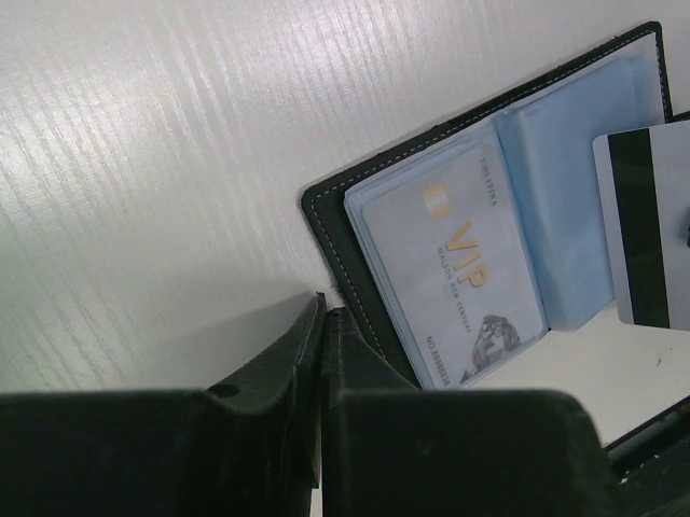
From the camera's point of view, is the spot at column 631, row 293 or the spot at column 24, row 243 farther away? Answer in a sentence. The spot at column 631, row 293 lies farther out.
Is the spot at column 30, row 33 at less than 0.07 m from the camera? no
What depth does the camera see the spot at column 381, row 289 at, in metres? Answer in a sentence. It's 0.148 m away.
